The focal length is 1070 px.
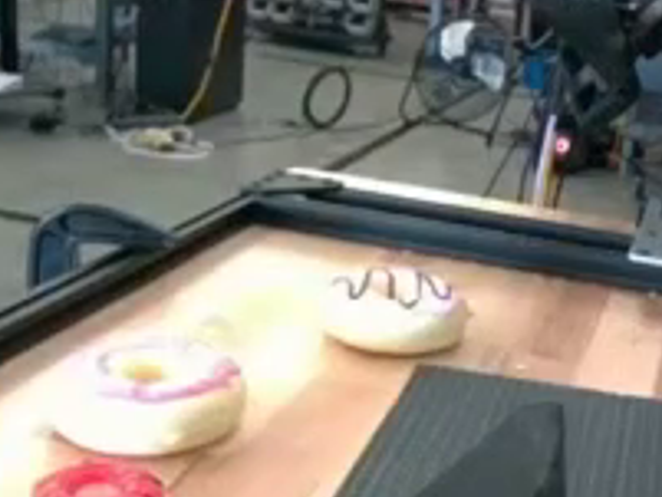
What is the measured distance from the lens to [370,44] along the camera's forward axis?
4772 millimetres

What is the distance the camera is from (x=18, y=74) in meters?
4.285

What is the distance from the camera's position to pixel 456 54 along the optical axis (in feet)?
14.401

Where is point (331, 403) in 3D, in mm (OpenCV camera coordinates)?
(2, 77, 550)

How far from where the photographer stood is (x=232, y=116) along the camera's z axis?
13.958 ft

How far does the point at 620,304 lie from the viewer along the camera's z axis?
697 millimetres

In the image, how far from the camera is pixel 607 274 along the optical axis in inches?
28.95

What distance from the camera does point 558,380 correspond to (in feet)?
1.931

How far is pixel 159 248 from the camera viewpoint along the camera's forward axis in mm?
720

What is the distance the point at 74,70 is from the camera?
14.402 ft

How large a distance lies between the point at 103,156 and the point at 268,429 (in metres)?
3.378

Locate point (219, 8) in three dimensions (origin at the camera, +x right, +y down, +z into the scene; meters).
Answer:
(-0.377, -0.872, 4.127)

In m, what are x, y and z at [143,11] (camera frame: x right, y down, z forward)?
(-0.615, -0.821, 4.006)

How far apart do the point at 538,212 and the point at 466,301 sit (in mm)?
142

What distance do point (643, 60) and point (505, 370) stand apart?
22.2 cm
